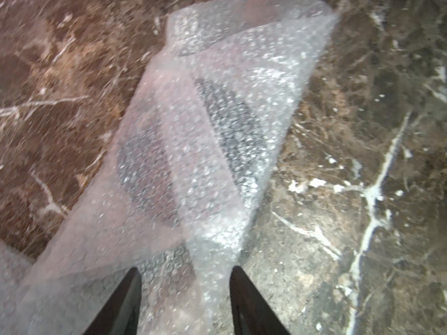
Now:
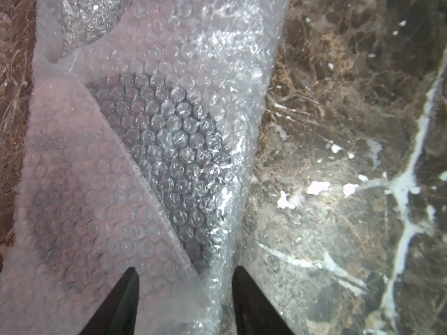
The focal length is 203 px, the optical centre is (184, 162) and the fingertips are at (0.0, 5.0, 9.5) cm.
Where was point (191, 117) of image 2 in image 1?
[245, 114]
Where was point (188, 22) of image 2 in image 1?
[255, 59]
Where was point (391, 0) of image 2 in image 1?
[376, 80]
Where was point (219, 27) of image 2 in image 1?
[273, 67]
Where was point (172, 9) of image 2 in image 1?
[246, 50]
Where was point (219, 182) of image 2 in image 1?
[257, 157]
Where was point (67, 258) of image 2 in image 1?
[143, 186]
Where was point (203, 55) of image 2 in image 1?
[260, 80]
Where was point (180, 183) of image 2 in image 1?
[232, 152]
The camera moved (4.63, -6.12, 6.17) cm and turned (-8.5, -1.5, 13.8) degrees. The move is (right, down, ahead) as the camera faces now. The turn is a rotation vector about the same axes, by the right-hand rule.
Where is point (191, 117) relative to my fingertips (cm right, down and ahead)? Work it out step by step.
In image 1: (245, 114)
Lens distortion: small
Corrected for the turn = (245, 114) rotated by (8.5, 1.5, -13.8) degrees = (236, 66)
Shift in y = 66 − 117 = -51 px
Pixels from centre = 66 − 162 = -96 px
Depth = (focal length × move down − pixels from centre × move ahead) ÷ shift = (203 × (-6.12) − (-96) × 6.17) ÷ (-51) = (-1242.36 − (-592.32)) ÷ (-51) = -650.04 ÷ (-51) = 12.7 cm
Right of the camera ≈ 0.4 cm
Down from the camera ≈ -2.6 cm
Offset = (right, down, depth) − fingertips = (0.4, -2.6, 12.7) − (0.0, 5.0, 9.5) = (0.4, -7.6, 3.2) cm
Between the fingers? no
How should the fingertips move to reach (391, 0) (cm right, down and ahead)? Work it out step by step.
In image 1: (376, 80)
Lens distortion: small, but non-square pixels can throw off triangulation
Depth by eye ≈ 14.5 cm
Right of the camera ≈ 14.9 cm
Down from the camera ≈ -10.9 cm
Offset = (right, down, depth) − fingertips = (14.9, -10.9, 14.5) − (0.0, 5.0, 9.5) = (14.9, -15.9, 5.0) cm
Between the fingers? no
